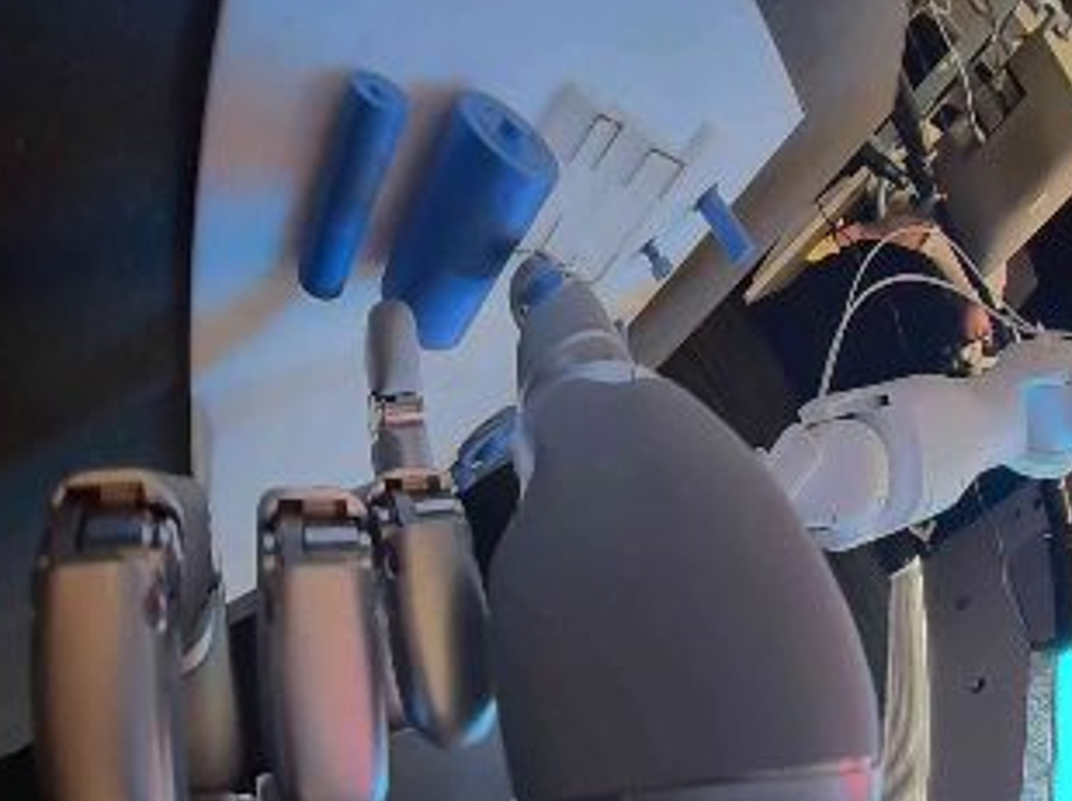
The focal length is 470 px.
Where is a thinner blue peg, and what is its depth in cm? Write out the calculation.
Location: (352, 178)
Edge pixels: (313, 291), (384, 81)
Size in pixels = √((384 − 313)² + (291 − 81)²) = 222 px
True size ≈ 4.8 cm
Distance from the camera = focal length × true size / size in pixels = 470 × 4.8 / 222 = 10.2 cm
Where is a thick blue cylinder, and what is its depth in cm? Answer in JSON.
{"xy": [466, 209], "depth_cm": 11.3}
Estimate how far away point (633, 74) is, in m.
0.146
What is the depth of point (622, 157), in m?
0.157
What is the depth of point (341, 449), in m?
0.239
